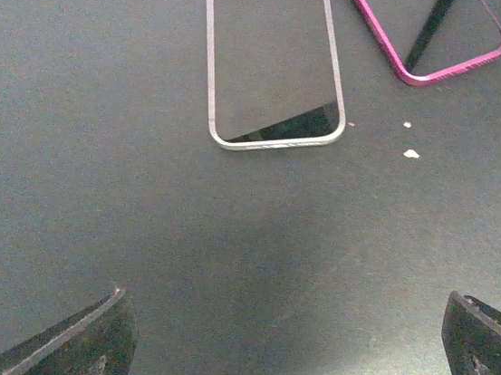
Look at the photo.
- If this shot were displayed mirrored, like a selfie preview, is the pink-rimmed phone at column 442, row 33 on the left or right of the white-rimmed phone at column 274, row 91? Format: JSON
- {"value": "left"}
- Which way do you tap the pink-rimmed phone at column 442, row 33, right or left in this view, to close the gap between it and the white-rimmed phone at column 274, row 91? Format: JSON
- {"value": "left"}
